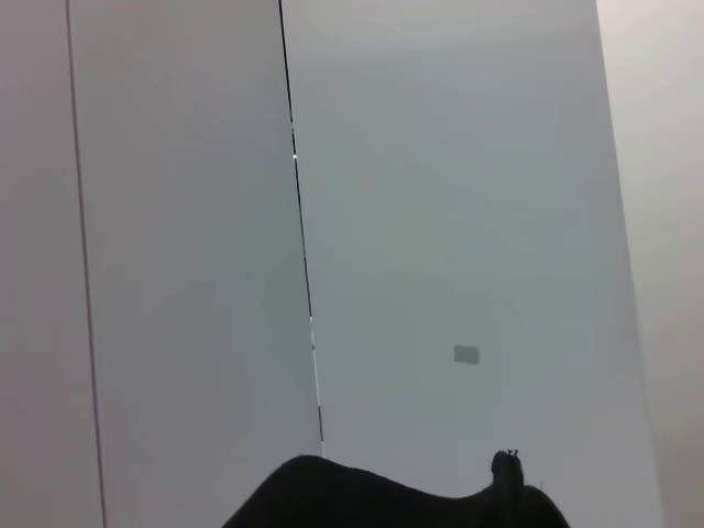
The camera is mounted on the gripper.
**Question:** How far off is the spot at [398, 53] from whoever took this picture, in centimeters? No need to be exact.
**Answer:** 91 centimeters

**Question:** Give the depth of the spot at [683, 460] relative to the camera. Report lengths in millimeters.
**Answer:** 1758 millimeters

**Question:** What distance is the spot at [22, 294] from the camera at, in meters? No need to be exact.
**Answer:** 0.46 meters

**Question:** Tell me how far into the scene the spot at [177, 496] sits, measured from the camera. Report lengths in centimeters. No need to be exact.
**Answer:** 60 centimeters

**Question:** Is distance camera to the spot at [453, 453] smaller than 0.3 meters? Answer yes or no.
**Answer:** no

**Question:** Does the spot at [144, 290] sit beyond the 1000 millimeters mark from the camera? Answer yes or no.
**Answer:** no

